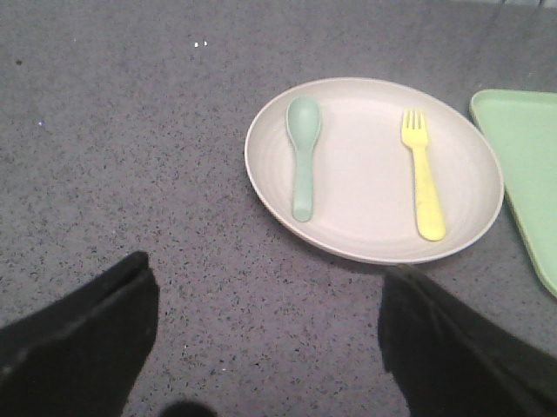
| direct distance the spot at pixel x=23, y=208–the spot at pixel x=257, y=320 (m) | 0.215 |
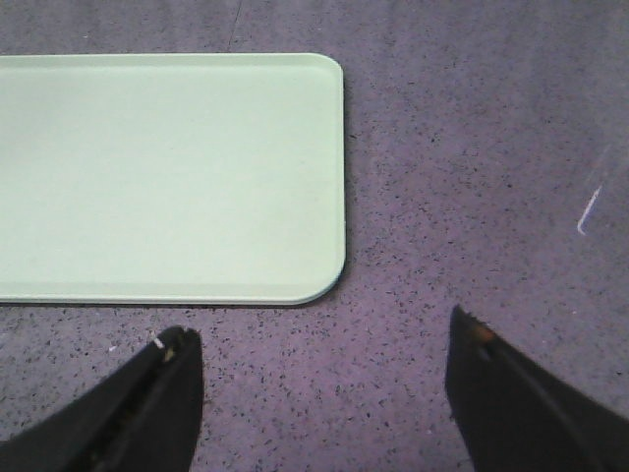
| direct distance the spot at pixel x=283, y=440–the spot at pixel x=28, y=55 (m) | 0.447 |
